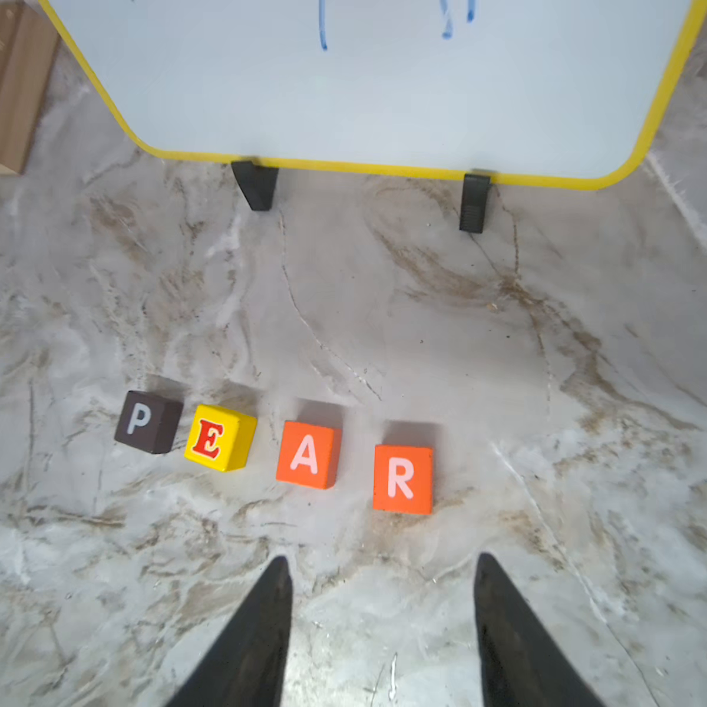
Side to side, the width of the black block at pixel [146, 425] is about 3 centimeters.
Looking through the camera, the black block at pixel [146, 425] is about 24 centimeters away.
